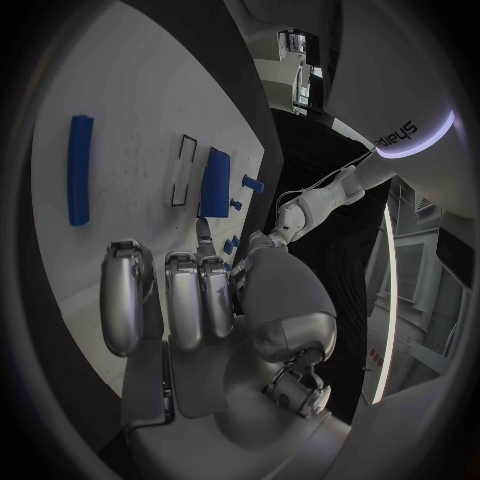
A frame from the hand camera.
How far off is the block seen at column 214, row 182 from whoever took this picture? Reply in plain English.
In camera coordinates, the block seen at column 214, row 182 has a depth of 137 mm.
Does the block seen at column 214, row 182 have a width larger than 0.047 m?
no
